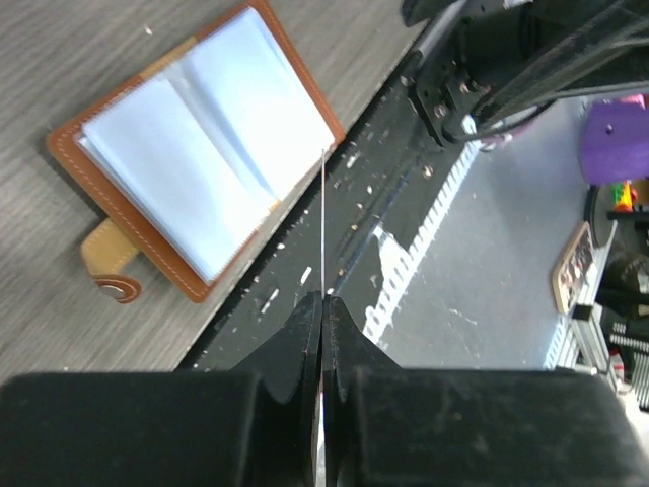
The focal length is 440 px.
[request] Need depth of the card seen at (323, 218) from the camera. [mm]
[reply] 309 mm.
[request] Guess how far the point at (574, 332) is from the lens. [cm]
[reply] 68.7 cm.
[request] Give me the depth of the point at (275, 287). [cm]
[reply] 28.3 cm.
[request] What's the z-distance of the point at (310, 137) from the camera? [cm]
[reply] 28.2 cm.
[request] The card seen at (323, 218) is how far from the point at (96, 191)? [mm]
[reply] 153 mm.
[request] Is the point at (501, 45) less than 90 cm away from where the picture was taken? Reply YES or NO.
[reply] YES.
